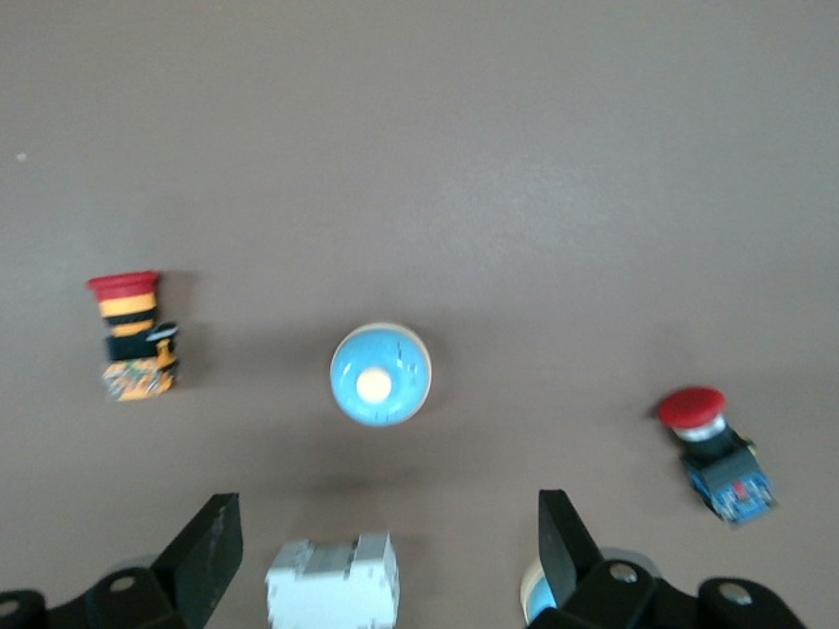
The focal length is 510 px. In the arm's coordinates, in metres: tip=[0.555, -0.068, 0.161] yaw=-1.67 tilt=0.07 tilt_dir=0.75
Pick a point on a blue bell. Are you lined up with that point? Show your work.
Blue bell: at (379, 376)
Spot straight below the gripper: (413, 401)
Error right in the image ≈ -0.020 m
Error up in the image ≈ 0.015 m
Image right, in the arm's axes = (cos(yaw), sin(yaw)) = (cos(-1.67), sin(-1.67)) = (-0.099, -0.995)
Image up, in the arm's axes = (-sin(yaw), cos(yaw)) = (0.995, -0.099)
Move = error right × image right + error up × image up = -0.020 × (-0.099, -0.995) + 0.015 × (0.995, -0.099) = (0.017, 0.018) m
Target = tip + move = (0.555, -0.068) + (0.017, 0.018) = (0.572, -0.050) m
Distance to move = √(0.017² + 0.018²) = 0.025 m
Lined up (within 0.02 m)? 0.025 ≥ 0.02, so no
